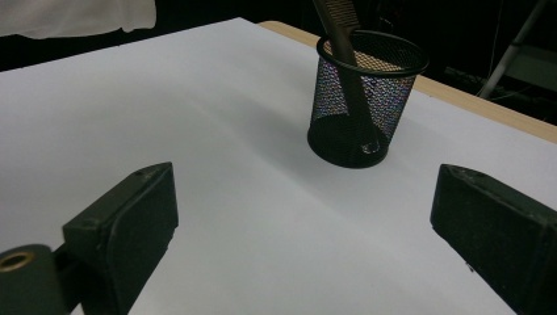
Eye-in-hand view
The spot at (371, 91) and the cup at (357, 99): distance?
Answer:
0.011 metres
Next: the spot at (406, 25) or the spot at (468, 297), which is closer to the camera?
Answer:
the spot at (468, 297)
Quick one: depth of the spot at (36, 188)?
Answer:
0.234 metres
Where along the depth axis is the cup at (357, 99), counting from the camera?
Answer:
0.222 metres
